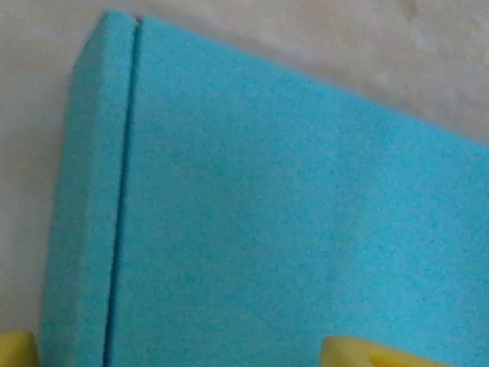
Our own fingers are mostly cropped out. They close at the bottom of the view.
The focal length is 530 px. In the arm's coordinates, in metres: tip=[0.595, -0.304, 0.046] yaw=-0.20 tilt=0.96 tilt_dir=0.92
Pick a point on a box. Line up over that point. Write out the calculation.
Box: pixel (292, 218)
Spot straight below the gripper: (179, 361)
Gap right in the image ≈ 0.021 m
Gap up in the image ≈ 0.028 m
Image right, in the arm's axes = (cos(yaw), sin(yaw)) = (cos(-0.20), sin(-0.20)) = (0.980, -0.199)
Image up, in the arm's axes = (-sin(yaw), cos(yaw)) = (0.199, 0.980)
Move = gap right × image right + gap up × image up = 0.021 × (0.980, -0.199) + 0.028 × (0.199, 0.980) = (0.026, 0.023) m
New position = tip + move = (0.595, -0.304) + (0.026, 0.023) = (0.621, -0.281) m
Distance to move = √(0.026² + 0.023²) = 0.035 m
Lined up to begin with (within 0.02 m)? 0.035 ≥ 0.02, so no
